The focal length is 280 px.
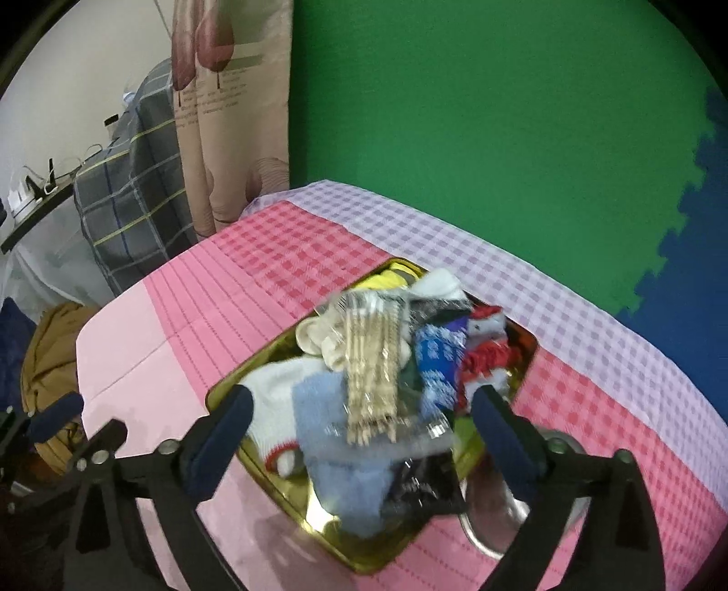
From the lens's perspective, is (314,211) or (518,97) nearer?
(518,97)

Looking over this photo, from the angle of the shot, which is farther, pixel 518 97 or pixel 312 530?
pixel 518 97

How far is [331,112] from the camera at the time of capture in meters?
0.490

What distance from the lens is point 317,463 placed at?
0.146 metres

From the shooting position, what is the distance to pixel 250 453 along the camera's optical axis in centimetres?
18.7

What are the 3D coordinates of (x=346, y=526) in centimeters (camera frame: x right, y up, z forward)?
(-1.1, -13.3, 13.3)

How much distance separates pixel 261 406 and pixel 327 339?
76mm

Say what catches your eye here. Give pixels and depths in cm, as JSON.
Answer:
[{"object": "steel cup", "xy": [495, 518], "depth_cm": 14.2}, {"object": "blue packet", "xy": [436, 363], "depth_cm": 16.8}]

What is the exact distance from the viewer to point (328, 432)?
0.148 metres

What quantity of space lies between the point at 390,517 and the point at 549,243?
399 millimetres

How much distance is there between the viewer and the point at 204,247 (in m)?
0.397

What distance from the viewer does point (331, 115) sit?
0.497 metres

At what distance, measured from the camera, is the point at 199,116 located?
0.354 meters

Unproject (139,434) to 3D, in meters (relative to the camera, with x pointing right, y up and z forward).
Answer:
(-0.225, -0.127, 0.192)

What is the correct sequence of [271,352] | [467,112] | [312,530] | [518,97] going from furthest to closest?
[467,112] → [518,97] → [271,352] → [312,530]

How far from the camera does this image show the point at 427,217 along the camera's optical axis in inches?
17.30

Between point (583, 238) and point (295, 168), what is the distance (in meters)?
0.680

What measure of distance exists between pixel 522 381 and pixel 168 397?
0.329 m
